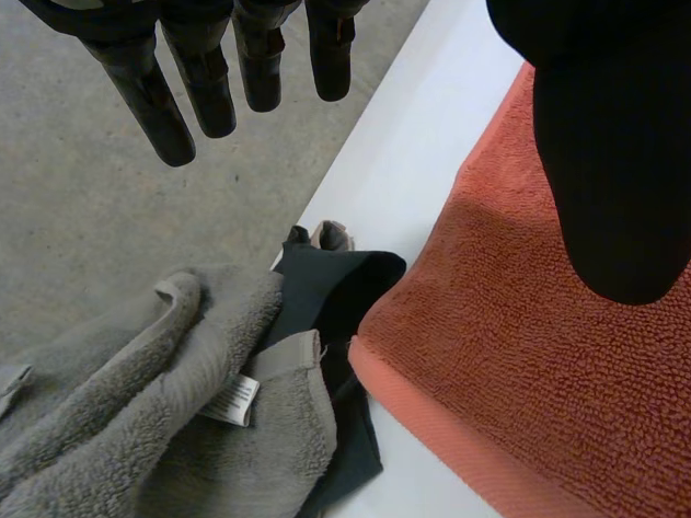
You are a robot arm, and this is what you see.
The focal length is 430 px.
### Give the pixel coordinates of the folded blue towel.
I don't see a folded blue towel.

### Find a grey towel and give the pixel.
<136, 412>

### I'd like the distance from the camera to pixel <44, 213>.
~497mm

